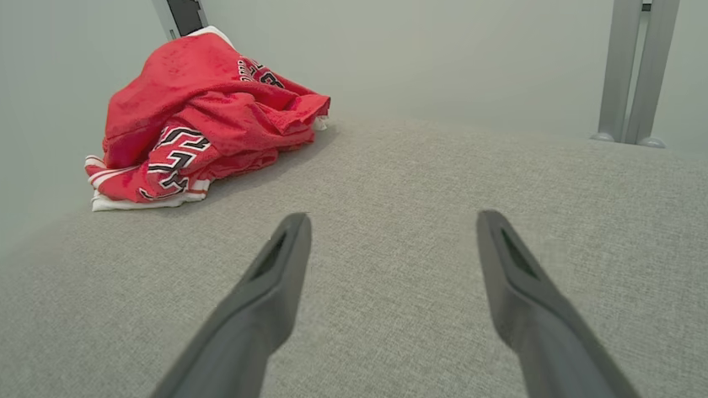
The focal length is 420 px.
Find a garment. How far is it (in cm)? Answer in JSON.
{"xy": [207, 114], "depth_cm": 38.4}
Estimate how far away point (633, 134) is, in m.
0.648
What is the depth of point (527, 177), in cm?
34.4
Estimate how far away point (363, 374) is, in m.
0.214
